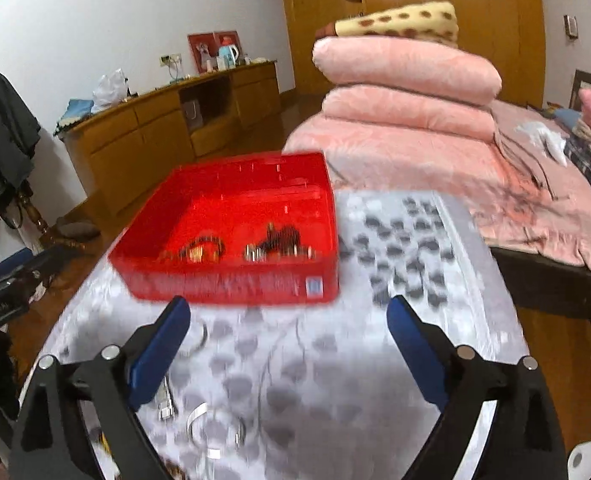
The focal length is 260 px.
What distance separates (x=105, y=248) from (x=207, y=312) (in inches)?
53.92

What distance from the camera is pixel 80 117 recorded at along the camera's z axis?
1.00m

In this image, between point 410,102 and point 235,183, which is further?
point 410,102

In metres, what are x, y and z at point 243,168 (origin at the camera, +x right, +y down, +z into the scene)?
(-0.082, -0.112, 0.397)

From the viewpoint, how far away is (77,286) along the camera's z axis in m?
1.00

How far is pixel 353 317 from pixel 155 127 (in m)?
1.71

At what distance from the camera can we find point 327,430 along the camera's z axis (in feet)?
0.52

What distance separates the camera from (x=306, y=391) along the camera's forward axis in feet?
0.61

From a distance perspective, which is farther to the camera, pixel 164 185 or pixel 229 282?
pixel 164 185

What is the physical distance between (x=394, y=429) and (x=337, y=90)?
3.128 feet

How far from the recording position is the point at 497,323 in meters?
0.19

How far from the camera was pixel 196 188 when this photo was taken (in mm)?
419

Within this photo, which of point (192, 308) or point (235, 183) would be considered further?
point (235, 183)

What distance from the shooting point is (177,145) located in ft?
5.29

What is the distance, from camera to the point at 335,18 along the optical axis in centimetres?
256.2

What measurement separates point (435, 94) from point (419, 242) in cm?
65.7

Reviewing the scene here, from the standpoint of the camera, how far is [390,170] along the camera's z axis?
65.3 centimetres

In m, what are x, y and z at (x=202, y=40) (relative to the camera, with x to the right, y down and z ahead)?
(-0.902, -1.937, 1.881)

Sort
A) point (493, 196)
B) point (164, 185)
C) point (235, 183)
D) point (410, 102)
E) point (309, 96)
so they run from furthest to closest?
1. point (309, 96)
2. point (410, 102)
3. point (493, 196)
4. point (235, 183)
5. point (164, 185)

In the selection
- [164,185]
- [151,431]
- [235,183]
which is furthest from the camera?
[235,183]

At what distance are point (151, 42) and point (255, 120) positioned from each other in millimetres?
1281

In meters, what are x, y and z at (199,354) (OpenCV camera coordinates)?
(-0.090, 0.109, 0.219)

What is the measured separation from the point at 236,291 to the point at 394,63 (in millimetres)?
790
